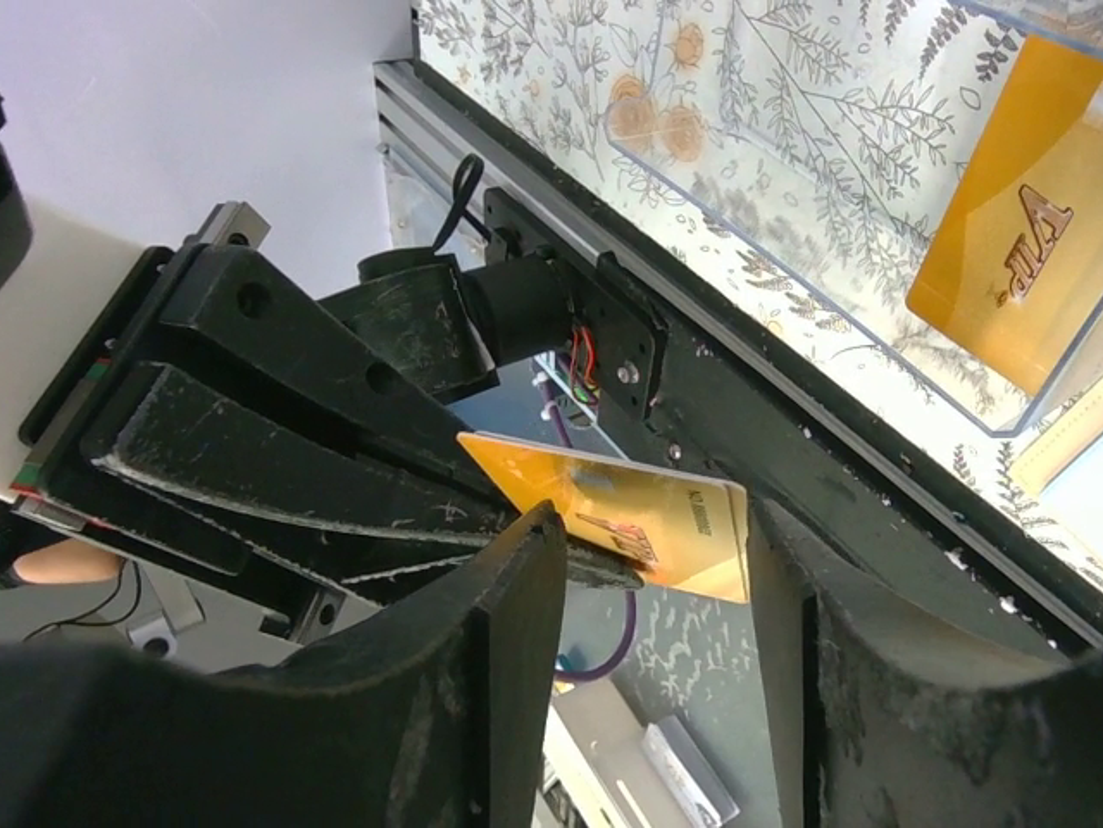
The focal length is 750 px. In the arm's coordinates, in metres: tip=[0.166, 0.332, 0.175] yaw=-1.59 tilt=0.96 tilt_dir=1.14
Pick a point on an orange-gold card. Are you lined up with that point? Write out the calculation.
Orange-gold card: pixel (1096, 137)
Spot straight below the gripper: (1006, 345)
Gap right in the image ≈ 0.009 m
Gap up in the image ≈ 0.059 m
Image right, in the arm's axes = (cos(yaw), sin(yaw)) = (cos(-1.59), sin(-1.59)) = (-0.019, -1.000)
Image up, in the arm's axes = (-sin(yaw), cos(yaw)) = (1.000, -0.019)
Move = gap right × image right + gap up × image up = 0.009 × (-0.019, -1.000) + 0.059 × (1.000, -0.019) = (0.059, -0.010) m
New position = tip + move = (0.166, 0.332) + (0.059, -0.010) = (0.225, 0.322) m
Length of the move = √(0.059² + (-0.010)²) = 0.060 m
Lined up (within 0.02 m)? 0.060 ≥ 0.02, so no
